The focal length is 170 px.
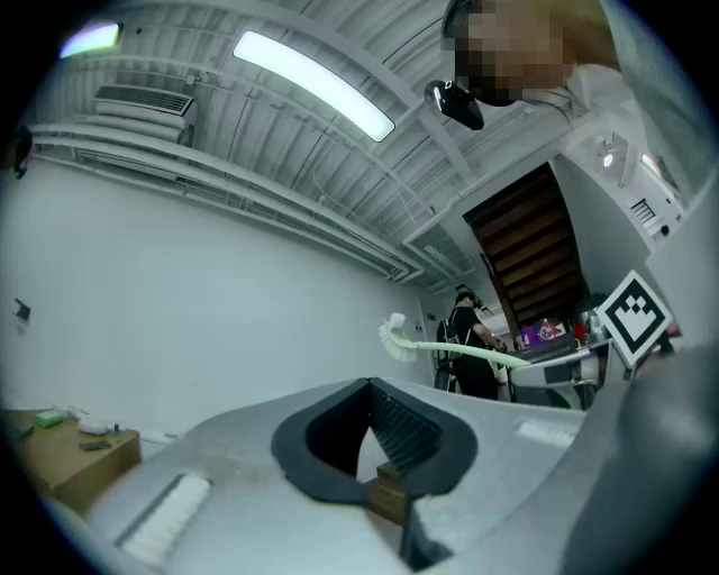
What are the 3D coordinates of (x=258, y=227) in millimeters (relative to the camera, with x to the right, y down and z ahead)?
(-1047, -648, 1482)

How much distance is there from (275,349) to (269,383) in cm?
25.1

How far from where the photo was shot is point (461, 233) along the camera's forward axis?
6.256 ft

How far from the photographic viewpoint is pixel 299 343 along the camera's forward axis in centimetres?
129.8

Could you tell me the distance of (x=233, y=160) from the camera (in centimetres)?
112.6

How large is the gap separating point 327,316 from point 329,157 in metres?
1.493

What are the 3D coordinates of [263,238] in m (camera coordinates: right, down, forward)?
(-0.972, -0.519, 1.469)

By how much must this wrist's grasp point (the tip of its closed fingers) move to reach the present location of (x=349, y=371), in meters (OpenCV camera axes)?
(-0.131, 0.681, 1.362)

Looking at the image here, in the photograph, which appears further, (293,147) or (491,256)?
(491,256)

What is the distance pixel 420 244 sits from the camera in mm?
2080

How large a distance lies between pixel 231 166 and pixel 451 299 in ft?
14.162

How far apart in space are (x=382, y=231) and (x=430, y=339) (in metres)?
1.849

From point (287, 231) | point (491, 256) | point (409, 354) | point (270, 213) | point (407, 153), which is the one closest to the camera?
point (409, 354)

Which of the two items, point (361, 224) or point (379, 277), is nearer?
point (361, 224)

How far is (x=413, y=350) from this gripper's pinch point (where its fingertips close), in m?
0.235

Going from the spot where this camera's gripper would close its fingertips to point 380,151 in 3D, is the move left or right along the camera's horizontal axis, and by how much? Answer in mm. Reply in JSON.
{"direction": "right", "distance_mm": 146}

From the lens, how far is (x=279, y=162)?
125.9 centimetres

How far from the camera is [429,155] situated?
128.6cm

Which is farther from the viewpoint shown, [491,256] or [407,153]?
[491,256]

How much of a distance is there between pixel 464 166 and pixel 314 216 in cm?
153.8

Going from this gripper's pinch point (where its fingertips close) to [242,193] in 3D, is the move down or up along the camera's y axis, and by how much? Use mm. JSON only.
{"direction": "up", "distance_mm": 885}

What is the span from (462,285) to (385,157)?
2.571m

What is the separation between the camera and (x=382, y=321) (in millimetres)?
2057

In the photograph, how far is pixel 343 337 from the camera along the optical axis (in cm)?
159.4

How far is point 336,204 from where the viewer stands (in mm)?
1725

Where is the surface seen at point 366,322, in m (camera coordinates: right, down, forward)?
(0.040, 0.352, 1.882)

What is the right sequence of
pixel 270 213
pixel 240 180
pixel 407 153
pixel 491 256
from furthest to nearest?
pixel 491 256 → pixel 270 213 → pixel 407 153 → pixel 240 180
